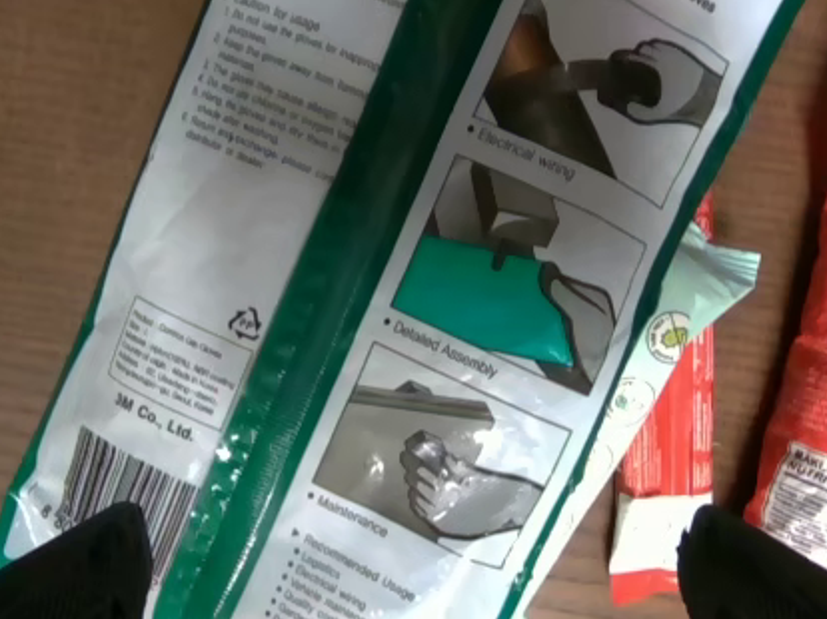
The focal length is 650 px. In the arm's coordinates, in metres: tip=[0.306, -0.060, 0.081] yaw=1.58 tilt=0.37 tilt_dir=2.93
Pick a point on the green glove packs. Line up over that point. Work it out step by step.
Green glove packs: at (506, 252)
Where the gripper would land: (386, 437)
Error right in the image ≈ 0.026 m
Error up in the image ≈ 0.043 m
Image right, in the arm's axes = (cos(yaw), sin(yaw)) = (cos(1.58), sin(1.58)) = (-0.009, 1.000)
Image up, in the arm's axes = (-sin(yaw), cos(yaw)) = (-1.000, -0.009)
Move = error right × image right + error up × image up = 0.026 × (-0.009, 1.000) + 0.043 × (-1.000, -0.009) = (-0.043, 0.026) m
Target = tip + move = (0.306, -0.060) + (-0.043, 0.026) = (0.263, -0.034) m
Length of the move = √((-0.043)² + 0.026²) = 0.050 m
Lined up before the move (within 0.02 m)? 0.050 ≥ 0.02, so no
